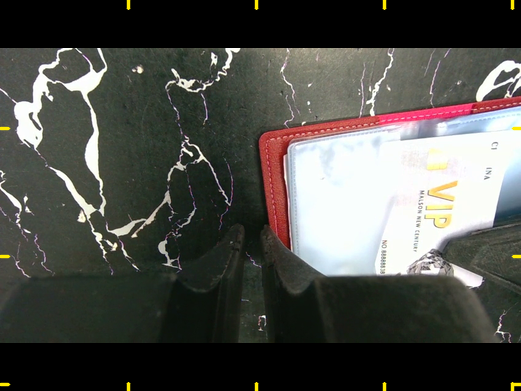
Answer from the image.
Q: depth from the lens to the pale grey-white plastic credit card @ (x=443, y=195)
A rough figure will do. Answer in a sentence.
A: I'd estimate 134 mm.
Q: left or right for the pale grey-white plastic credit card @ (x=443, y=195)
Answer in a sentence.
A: I'd say right.
